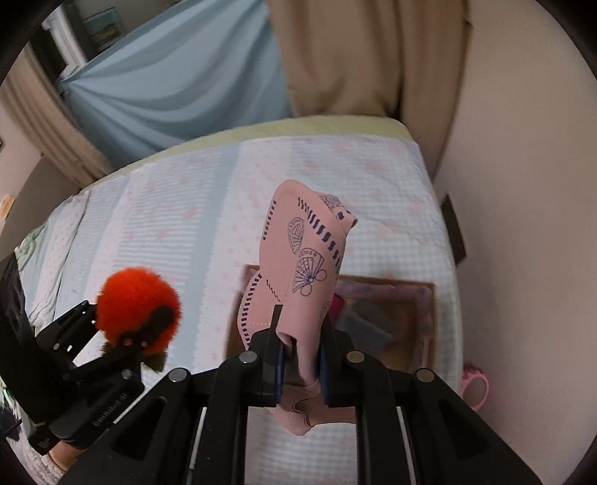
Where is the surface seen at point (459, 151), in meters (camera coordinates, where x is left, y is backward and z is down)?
(-0.502, -0.535, -0.323)

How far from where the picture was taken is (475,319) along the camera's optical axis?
0.50 meters

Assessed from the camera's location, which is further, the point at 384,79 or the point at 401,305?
the point at 384,79

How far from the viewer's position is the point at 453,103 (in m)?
0.45

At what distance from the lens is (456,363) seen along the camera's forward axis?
12.50 inches

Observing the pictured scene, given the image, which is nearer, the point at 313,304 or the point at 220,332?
the point at 313,304

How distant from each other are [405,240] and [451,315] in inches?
7.39

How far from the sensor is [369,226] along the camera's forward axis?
0.48 meters

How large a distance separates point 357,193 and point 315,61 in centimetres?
42.9

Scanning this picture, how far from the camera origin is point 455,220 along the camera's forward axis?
63.6 centimetres

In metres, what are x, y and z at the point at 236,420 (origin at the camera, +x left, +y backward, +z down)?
(0.016, -0.046, 0.043)

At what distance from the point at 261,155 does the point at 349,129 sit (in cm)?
29.2

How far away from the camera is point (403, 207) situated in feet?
1.60

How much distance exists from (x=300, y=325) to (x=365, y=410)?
39 millimetres

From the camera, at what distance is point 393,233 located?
1.524ft

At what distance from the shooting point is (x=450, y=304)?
370mm

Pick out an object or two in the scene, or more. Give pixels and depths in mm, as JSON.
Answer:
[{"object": "bed", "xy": [179, 224], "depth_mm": 594}, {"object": "open box", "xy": [422, 328], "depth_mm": 328}]

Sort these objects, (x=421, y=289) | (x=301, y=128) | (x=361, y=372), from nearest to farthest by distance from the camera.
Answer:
(x=361, y=372), (x=421, y=289), (x=301, y=128)
